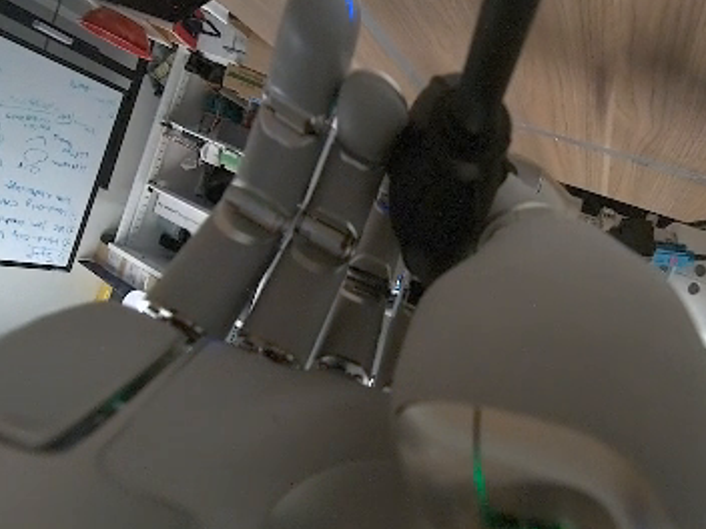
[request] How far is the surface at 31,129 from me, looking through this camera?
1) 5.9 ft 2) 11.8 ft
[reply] 1) 5.9 ft
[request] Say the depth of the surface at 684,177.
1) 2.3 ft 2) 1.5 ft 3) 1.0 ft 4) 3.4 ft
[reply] 2) 1.5 ft
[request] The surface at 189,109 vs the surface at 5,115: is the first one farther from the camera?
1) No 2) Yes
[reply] 2) Yes
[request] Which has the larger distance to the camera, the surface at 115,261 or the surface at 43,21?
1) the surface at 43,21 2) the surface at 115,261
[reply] 2) the surface at 115,261
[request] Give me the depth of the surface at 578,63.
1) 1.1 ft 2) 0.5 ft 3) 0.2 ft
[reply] 1) 1.1 ft
